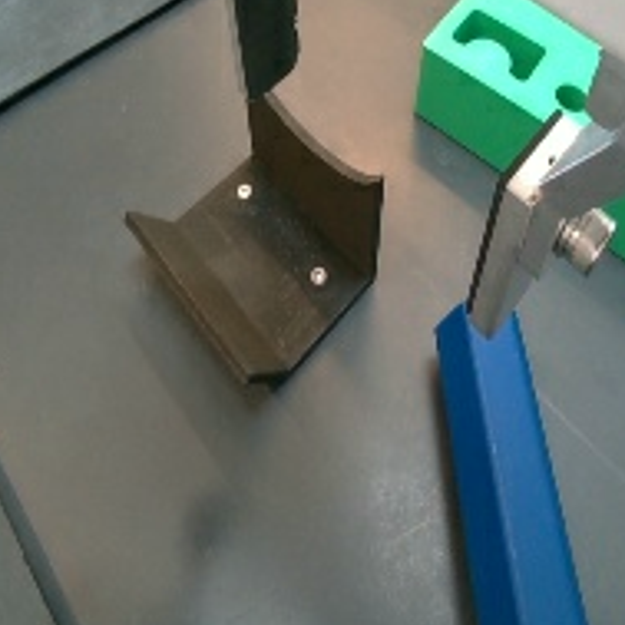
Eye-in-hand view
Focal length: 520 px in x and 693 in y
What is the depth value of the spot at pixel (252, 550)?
Close to 27.7 cm.

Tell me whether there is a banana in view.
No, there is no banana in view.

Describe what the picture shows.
A black angled holder with two screws sits near a long blue bar and a green block with cutouts, with gripper fingers reaching in from the edges.

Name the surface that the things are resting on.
A smooth grey surface

